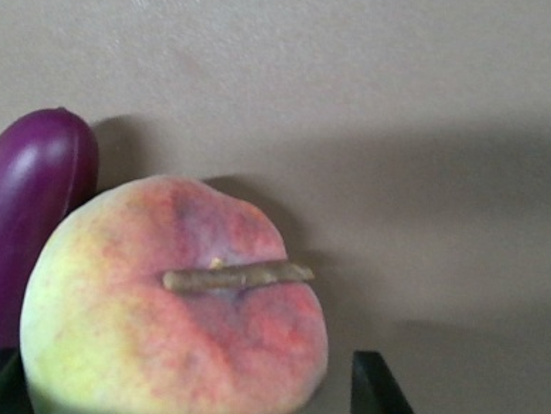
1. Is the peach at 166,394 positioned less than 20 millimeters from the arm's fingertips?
no
